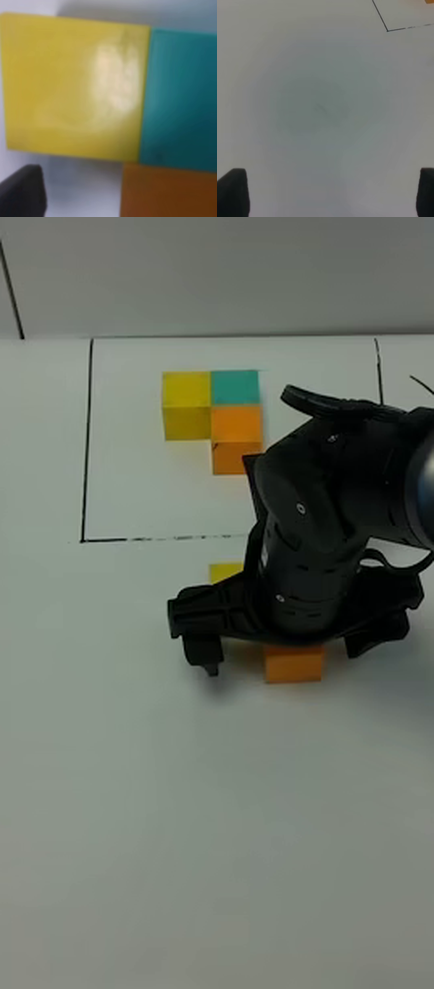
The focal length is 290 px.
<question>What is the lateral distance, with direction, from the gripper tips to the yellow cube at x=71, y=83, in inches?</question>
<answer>left 1.1 in</answer>
